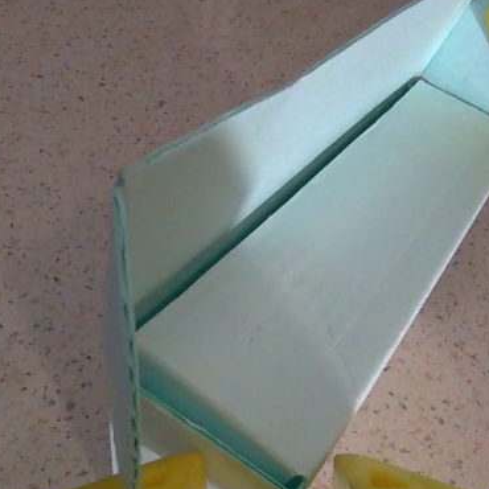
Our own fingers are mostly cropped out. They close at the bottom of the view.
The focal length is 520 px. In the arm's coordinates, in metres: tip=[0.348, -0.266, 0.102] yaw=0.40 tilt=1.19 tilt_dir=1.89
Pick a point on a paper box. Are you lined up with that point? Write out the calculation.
Paper box: pixel (286, 238)
Spot straight below the gripper: (268, 480)
Error right in the picture ≈ 0.001 m
Error up in the picture ≈ 0.048 m
Picture right, in the arm's axes = (cos(yaw), sin(yaw)) = (cos(0.40), sin(0.40)) = (0.921, 0.389)
Picture up, in the arm's axes = (-sin(yaw), cos(yaw)) = (-0.389, 0.921)
Move = error right × picture right + error up × picture up = 0.001 × (0.921, 0.389) + 0.048 × (-0.389, 0.921) = (-0.018, 0.045) m
Target = tip + move = (0.348, -0.266) + (-0.018, 0.045) = (0.330, -0.221) m
Distance to move = √((-0.018)² + 0.045²) = 0.048 m
Lined up (within 0.02 m)? 0.048 ≥ 0.02, so no
